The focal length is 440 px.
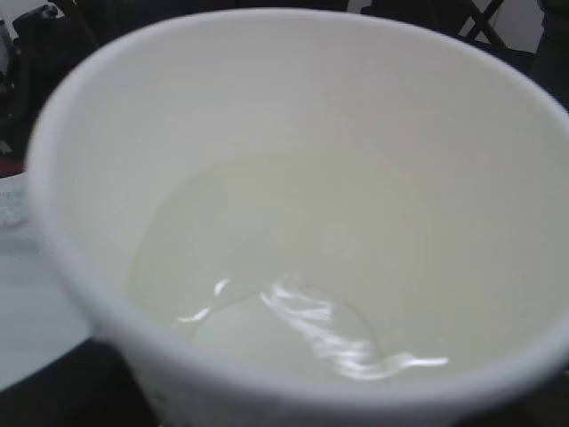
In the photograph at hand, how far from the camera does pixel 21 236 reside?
0.947ft

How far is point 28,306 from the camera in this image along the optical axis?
24.5 centimetres

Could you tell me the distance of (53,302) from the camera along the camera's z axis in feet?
0.816

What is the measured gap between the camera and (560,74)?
0.350m

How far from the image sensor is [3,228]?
293mm

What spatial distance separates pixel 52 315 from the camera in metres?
0.242
